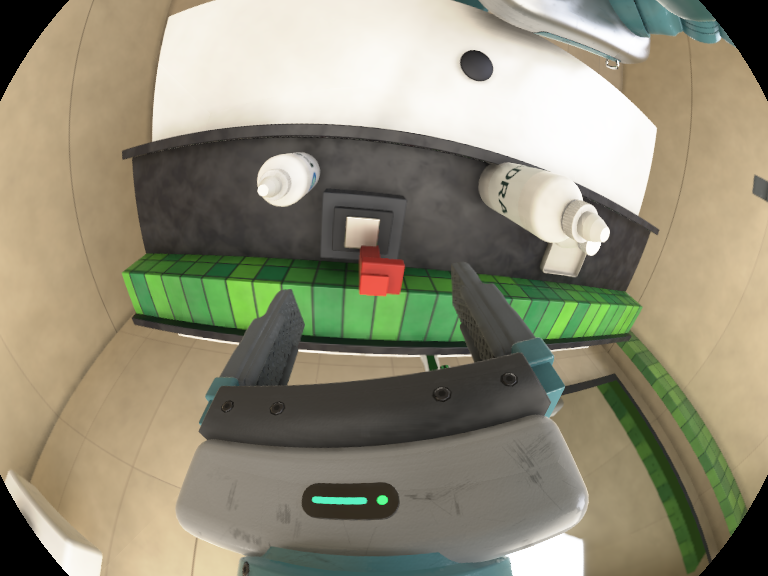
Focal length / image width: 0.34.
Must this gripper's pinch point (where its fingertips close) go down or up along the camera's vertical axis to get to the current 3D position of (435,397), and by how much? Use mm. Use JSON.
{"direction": "down", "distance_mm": 21}

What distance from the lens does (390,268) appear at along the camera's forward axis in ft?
1.005

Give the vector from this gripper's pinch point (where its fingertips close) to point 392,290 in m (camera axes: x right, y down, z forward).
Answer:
(0.017, -0.002, 0.169)

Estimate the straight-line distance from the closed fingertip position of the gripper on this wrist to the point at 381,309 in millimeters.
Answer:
266

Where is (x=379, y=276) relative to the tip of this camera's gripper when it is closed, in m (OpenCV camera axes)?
(0.001, -0.019, 0.151)

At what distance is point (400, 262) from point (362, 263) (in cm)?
4.7

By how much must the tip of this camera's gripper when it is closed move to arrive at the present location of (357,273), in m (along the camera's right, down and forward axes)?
(-0.039, -0.030, 0.285)

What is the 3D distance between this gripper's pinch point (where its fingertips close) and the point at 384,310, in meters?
0.268

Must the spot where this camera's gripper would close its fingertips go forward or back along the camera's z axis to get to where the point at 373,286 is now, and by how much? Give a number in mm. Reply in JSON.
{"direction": "forward", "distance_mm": 157}

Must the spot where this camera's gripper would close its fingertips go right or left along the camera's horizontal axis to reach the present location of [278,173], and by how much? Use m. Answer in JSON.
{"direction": "left", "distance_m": 0.111}

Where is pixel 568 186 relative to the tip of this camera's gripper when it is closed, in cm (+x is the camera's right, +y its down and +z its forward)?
(22.7, -12.6, 8.3)

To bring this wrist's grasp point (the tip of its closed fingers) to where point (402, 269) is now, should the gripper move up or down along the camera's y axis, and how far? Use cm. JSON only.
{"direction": "up", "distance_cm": 2.7}

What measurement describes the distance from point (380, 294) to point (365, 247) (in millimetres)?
99

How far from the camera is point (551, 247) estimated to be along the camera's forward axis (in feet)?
1.518

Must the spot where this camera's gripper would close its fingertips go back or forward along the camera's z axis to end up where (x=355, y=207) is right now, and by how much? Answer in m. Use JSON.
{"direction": "forward", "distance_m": 0.223}

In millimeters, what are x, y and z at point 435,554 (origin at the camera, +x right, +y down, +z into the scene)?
(9, 44, 25)

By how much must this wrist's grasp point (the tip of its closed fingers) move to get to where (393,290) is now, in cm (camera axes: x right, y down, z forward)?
(1.8, -0.2, 16.9)

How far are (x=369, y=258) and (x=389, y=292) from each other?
0.050m

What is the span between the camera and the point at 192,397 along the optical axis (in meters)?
0.701

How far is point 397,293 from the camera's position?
32.5 cm
